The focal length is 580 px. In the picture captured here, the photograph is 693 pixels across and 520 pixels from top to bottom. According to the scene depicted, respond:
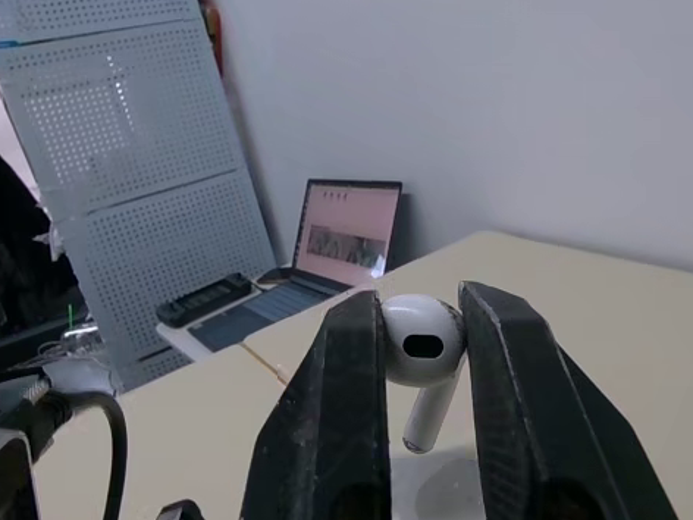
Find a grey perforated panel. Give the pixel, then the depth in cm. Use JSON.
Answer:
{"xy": [93, 113], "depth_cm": 136.1}

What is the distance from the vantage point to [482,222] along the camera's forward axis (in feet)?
2.870

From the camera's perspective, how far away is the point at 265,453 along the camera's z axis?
0.066 metres

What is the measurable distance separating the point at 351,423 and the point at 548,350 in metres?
0.028

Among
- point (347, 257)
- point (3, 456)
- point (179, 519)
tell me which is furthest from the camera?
point (347, 257)

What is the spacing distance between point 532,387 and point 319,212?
1.141 meters

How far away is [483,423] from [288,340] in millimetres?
636

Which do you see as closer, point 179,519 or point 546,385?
point 546,385

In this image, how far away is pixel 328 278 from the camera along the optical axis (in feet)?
3.708

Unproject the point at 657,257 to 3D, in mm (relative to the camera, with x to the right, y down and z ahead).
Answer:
(370, -2, 661)

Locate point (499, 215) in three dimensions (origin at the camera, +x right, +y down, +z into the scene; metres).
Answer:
(0.228, -0.067, 0.842)

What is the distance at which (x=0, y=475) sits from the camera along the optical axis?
14.7cm

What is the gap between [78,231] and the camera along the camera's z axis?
54.76 inches

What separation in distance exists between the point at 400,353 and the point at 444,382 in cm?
1.2

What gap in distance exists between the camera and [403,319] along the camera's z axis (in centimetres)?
9.5

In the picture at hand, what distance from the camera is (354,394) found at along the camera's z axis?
6.9 centimetres

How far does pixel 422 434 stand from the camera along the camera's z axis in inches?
4.69
